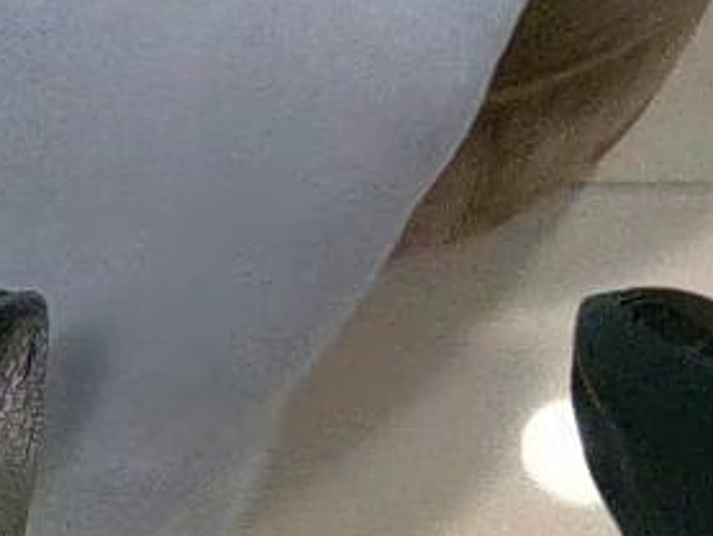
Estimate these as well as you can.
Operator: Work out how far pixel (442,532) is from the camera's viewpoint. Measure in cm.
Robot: Maybe 53.1 cm.
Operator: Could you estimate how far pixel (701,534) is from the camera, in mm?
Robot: That's 84 mm.
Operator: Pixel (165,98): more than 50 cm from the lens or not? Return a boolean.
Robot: False
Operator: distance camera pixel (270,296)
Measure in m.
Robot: About 0.270 m.
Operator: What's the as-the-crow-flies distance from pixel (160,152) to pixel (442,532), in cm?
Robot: It's about 34.4 cm.
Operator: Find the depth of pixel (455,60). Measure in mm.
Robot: It's 280 mm away.
